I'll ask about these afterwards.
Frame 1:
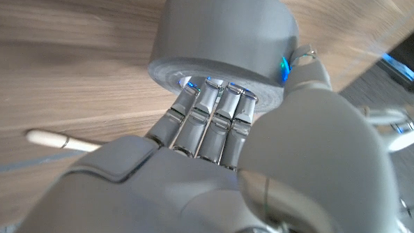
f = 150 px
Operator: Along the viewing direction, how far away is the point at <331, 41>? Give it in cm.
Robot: 39.6 cm
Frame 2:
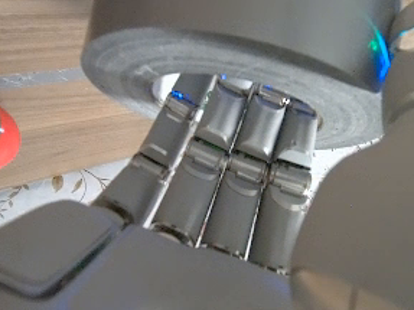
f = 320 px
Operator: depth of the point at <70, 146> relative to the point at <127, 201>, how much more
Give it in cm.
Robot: 33.6 cm
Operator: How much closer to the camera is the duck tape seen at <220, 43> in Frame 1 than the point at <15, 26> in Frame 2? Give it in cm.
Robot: 14.4 cm
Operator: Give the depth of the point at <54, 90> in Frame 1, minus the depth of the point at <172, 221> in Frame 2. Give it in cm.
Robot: 9.0 cm
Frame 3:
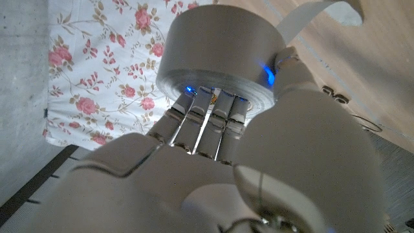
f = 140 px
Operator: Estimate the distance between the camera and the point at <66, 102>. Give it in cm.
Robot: 64.0 cm
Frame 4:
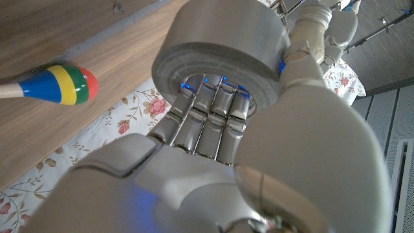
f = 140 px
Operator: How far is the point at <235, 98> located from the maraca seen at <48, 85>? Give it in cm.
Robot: 25.3 cm
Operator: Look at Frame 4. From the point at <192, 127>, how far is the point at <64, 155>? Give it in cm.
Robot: 51.7 cm
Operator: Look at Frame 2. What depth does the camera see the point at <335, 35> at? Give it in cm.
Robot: 8.5 cm
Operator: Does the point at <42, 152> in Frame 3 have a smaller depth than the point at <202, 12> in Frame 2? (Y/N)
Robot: N
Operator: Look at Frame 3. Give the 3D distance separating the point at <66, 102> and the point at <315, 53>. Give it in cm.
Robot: 95.4 cm
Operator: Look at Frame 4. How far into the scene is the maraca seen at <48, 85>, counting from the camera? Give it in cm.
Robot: 19.6 cm
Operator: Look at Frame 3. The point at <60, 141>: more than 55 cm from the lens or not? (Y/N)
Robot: Y
